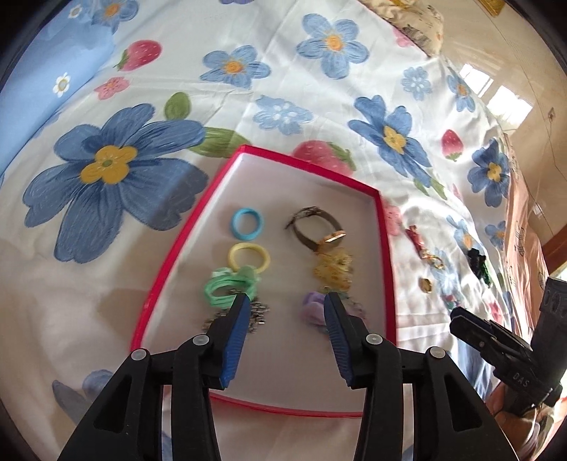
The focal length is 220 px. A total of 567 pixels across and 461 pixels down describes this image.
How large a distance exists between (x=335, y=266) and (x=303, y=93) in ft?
1.327

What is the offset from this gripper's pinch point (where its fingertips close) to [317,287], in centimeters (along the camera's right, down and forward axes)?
(3.0, 1.0, 8.4)

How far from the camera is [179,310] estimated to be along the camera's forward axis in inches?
6.56

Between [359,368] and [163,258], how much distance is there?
0.614ft

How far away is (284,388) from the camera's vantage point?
0.153 meters

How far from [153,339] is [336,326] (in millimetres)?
149

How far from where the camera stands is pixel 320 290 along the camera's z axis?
21.3 cm

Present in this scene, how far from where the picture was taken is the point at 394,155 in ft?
1.503

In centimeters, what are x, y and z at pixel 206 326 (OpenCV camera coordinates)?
(-6.8, 7.0, 16.5)

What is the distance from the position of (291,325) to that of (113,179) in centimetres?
26.1

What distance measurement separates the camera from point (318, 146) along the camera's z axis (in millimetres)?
358

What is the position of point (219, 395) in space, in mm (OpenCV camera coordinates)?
(-50, 112, 127)

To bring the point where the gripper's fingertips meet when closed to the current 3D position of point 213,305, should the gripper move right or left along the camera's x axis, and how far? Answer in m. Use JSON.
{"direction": "left", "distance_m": 0.059}

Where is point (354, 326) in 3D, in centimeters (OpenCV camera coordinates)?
(2.8, 3.5, 8.5)

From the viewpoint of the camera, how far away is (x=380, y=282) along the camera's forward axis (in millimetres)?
227

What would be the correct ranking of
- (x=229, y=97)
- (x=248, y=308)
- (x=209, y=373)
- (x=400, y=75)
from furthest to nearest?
(x=400, y=75), (x=229, y=97), (x=248, y=308), (x=209, y=373)

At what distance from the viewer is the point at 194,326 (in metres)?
0.163

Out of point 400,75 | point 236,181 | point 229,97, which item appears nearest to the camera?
point 236,181

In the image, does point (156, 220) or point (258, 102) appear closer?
point (156, 220)

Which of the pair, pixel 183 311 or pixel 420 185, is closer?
pixel 183 311

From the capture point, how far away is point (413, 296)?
0.251 meters

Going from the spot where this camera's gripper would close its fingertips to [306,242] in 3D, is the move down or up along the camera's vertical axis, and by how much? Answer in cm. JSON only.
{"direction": "up", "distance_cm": 3.5}

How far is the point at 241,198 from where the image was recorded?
10.01 inches

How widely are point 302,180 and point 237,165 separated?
91mm

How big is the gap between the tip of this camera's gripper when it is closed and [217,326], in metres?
0.054

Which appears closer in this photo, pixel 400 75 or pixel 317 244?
pixel 317 244

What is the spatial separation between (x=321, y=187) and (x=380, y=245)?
0.115 metres
